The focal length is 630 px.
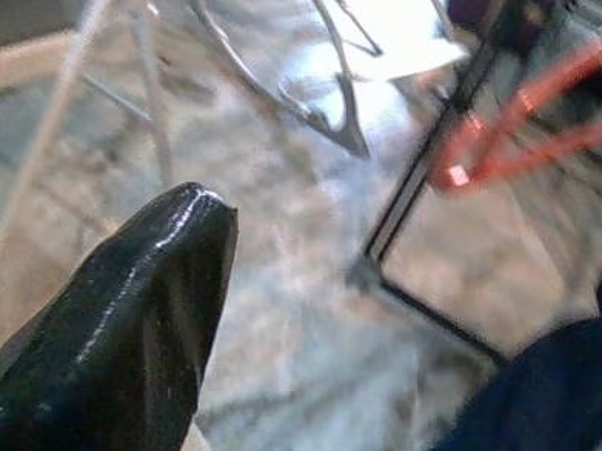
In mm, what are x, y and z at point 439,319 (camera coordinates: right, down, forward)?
(226, 153, 1000)

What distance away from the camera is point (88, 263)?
0.256ft

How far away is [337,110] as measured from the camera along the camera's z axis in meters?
1.38

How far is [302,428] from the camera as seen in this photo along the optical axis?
0.89 meters

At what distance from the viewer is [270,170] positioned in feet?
4.01

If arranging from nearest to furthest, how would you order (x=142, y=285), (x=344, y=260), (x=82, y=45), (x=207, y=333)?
(x=142, y=285)
(x=207, y=333)
(x=82, y=45)
(x=344, y=260)

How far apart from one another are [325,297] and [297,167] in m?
0.31

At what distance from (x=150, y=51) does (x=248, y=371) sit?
1.529 feet

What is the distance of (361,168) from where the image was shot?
4.201 feet

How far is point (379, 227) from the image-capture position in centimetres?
100.0

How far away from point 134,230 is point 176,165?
1.12 metres

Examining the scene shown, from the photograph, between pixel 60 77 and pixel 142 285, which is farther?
pixel 60 77

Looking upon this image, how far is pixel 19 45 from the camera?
2.308ft

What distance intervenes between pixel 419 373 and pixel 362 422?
132 millimetres

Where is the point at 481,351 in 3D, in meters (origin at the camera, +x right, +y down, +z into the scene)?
(0.289, 0.203, 0.978)

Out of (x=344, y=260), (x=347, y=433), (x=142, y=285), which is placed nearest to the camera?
(x=142, y=285)

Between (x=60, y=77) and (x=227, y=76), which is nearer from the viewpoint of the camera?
(x=60, y=77)

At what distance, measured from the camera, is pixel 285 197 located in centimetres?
117.9

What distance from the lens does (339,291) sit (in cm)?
105.7

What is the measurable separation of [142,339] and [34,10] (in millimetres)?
781

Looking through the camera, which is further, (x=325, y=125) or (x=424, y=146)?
(x=325, y=125)

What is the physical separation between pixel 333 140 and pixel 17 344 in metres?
1.25

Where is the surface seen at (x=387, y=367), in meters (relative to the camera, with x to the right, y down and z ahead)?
(0.136, 0.223, 0.977)
